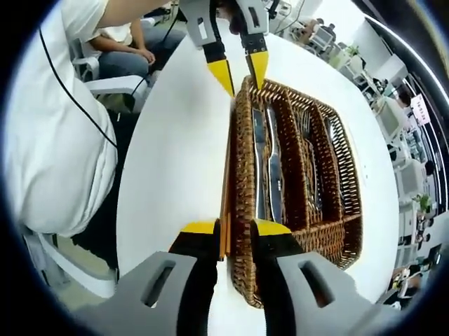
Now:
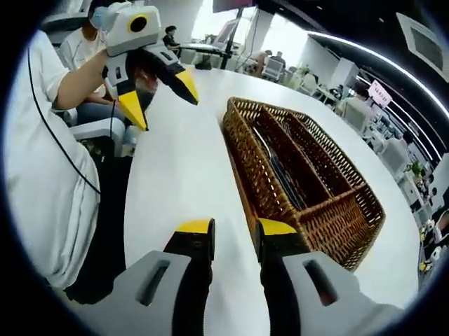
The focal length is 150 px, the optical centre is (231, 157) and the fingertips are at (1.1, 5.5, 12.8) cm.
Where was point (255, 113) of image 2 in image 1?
[275, 95]
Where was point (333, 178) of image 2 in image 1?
[330, 198]
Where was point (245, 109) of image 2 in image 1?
[264, 89]
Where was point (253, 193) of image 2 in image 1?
[235, 195]
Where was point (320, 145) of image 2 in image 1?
[335, 152]
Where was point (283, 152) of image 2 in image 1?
[288, 154]
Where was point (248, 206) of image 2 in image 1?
[225, 213]
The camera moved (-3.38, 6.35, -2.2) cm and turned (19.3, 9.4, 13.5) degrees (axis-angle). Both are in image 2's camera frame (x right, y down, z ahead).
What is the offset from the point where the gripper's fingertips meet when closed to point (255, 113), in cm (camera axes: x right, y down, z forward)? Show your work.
Match in image 1: (275, 95)
Lens distortion: too large to triangulate
Estimated depth ~ 32.7 cm
Right of the camera ~ 5.2 cm
Down from the camera ~ -10.0 cm
From the fingertips = (right, down, depth) - fingertips = (5.2, -10.0, 32.7) - (1.1, 5.5, 12.8) = (4.1, -15.5, 19.9) cm
If I closed now, would that point be between the fingertips? no
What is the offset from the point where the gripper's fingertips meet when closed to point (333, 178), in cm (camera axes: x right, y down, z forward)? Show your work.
Match in image 1: (330, 198)
Lens distortion: significant, but it mostly cancels in the depth
With the camera's turn undone = (330, 198) rotated by (-19.3, -9.4, -13.5) degrees = (320, 228)
Parallax in y = 228 - 178 = 50 px
Pixels from centre = 228 - 157 = 71 px
Depth = (focal length * move down - pixels from centre * move ahead) / parallax = (150 * 6.35 - 71 * (-2.2)) / 50 = (952.5 - (-156.2)) / 50 = 1108.7 / 50 = 22.2 cm
Right of the camera ~ 18.3 cm
Down from the camera ~ 3.9 cm
From the fingertips = (right, down, depth) - fingertips = (18.3, 3.9, 22.2) - (1.1, 5.5, 12.8) = (17.2, -1.6, 9.4) cm
If I closed now, would that point be between the fingertips? no
